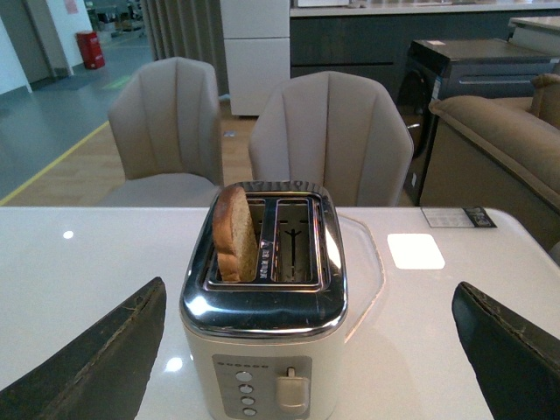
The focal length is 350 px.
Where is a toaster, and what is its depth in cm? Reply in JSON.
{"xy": [265, 336], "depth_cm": 27.1}
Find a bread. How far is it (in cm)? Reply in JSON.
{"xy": [232, 223], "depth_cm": 33.1}
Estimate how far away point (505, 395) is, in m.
0.08
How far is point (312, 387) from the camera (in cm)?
30.7
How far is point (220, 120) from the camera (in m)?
1.35
